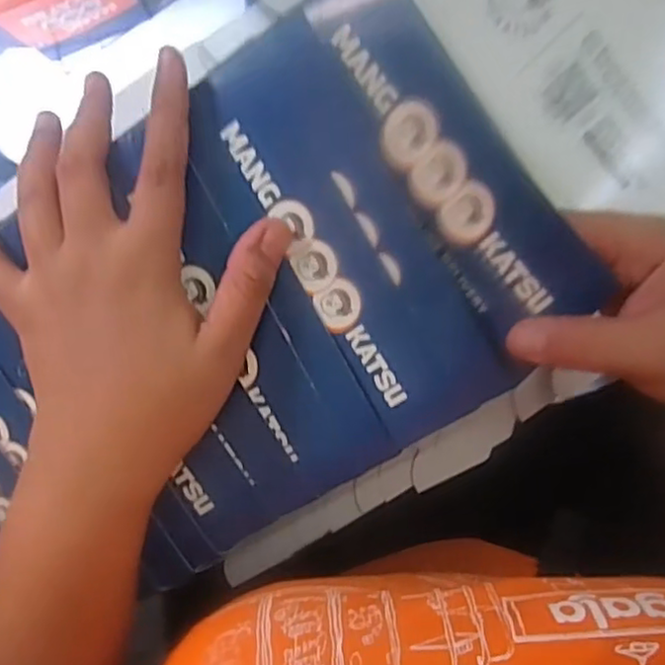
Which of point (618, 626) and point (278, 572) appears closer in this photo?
point (618, 626)

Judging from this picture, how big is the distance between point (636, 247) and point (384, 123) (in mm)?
111

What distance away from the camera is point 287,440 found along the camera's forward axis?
29.9 cm

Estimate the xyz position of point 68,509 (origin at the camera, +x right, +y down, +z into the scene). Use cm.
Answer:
(-10.4, 7.0, 25.0)

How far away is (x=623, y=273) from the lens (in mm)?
281

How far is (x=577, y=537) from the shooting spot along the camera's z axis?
1.557 ft

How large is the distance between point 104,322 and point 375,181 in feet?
0.399

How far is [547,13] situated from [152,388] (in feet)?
0.951

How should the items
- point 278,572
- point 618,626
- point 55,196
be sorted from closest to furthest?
point 618,626, point 55,196, point 278,572

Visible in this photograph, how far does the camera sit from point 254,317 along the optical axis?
28.4 centimetres

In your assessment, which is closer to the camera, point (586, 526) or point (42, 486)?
point (42, 486)

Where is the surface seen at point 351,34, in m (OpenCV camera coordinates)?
(0.007, -0.106, 0.278)

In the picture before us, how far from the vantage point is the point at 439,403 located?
0.969 feet

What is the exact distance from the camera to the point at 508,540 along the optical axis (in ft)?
1.618

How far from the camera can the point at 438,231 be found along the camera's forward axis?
286mm

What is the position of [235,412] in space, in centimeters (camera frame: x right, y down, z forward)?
(-4.4, 3.8, 30.0)

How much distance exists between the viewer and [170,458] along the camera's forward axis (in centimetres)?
26.8

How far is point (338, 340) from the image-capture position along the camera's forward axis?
0.295 meters

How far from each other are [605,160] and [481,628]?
10.64 inches

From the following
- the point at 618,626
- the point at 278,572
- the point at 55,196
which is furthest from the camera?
the point at 278,572

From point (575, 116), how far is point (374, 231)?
17.5 cm

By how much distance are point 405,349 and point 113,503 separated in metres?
0.139

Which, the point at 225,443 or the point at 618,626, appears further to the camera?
the point at 225,443
